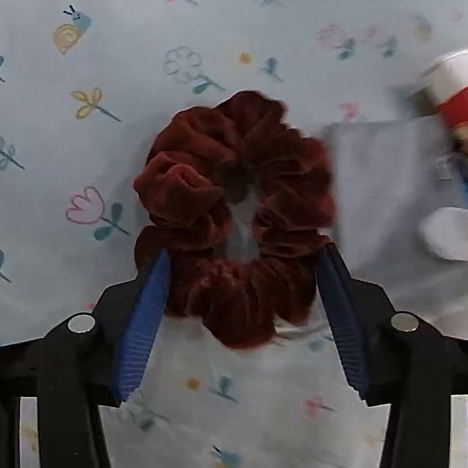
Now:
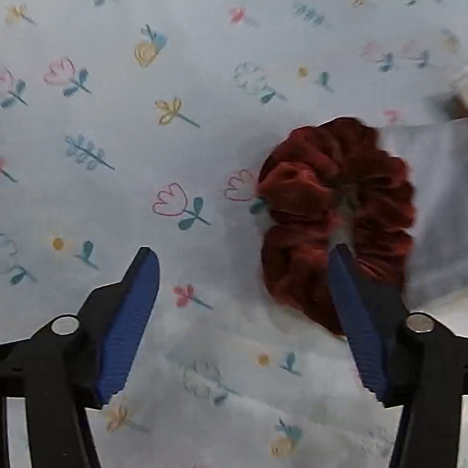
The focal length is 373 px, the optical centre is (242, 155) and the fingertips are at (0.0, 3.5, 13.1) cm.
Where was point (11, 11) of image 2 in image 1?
out of view
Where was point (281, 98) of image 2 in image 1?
[217, 87]
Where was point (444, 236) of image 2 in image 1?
[405, 246]
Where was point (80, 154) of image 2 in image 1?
out of view
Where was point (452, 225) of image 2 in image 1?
[415, 235]
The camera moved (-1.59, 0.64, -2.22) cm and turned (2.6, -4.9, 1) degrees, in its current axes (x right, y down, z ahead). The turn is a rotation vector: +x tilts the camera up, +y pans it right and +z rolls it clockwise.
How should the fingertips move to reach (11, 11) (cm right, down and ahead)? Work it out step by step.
Same point in image 1: out of view, so can't triangulate
Depth by eye ≈ 15.5 cm
Right of the camera ≈ -11.9 cm
Down from the camera ≈ -7.4 cm
Offset = (right, down, depth) − fingertips = (-11.9, -7.4, 15.5) − (0.0, 3.5, 13.1) = (-11.9, -10.9, 2.4) cm
Between the fingers? no
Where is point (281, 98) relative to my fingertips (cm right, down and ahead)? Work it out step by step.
Same point in image 1: (217, 87)
Lens distortion: small
Without the rotation = (217, 87) rotated by (-2.6, 4.9, -1) degrees = (248, 105)
Shift in x = 248 − 281 = -33 px
Pixels from centre = 248 − 242 = 6 px
Depth = (focal length × move right − pixels from centre × move ahead) / shift = (373 × (-1.59) − 6 × (-2.22)) / (-33) = (-593.07 − (-13.32)) / (-33) = -579.75 / (-33) = 17.6 cm
Right of the camera = (x − centre x) × depth / focal length = (281 − 242) × 17.6 / 373 = 1.8 cm
Down from the camera = (y − centre y) × depth / focal length = (98 − 155) × 17.6 / 373 = -2.7 cm
Offset = (right, down, depth) − fingertips = (1.8, -2.7, 17.6) − (0.0, 3.5, 13.1) = (1.8, -6.2, 4.5) cm
Between the fingers? no
